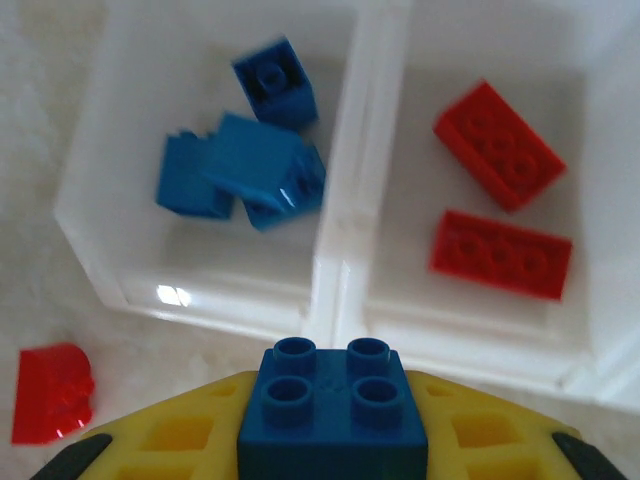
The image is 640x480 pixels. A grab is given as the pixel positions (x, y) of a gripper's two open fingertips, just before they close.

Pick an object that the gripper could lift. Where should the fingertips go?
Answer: [[454, 183], [530, 123]]

